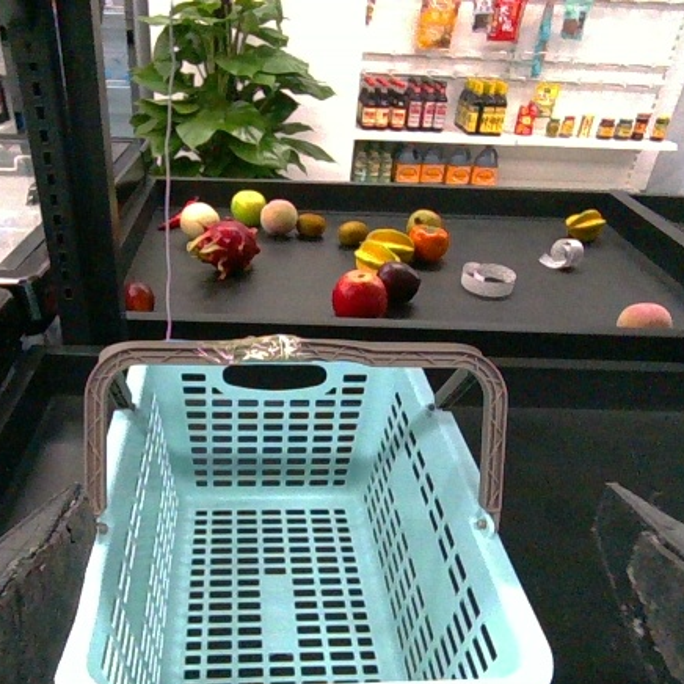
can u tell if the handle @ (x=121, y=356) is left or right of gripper Left.
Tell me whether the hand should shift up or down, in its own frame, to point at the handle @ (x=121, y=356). Down.
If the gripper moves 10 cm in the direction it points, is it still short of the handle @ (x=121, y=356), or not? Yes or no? Yes.
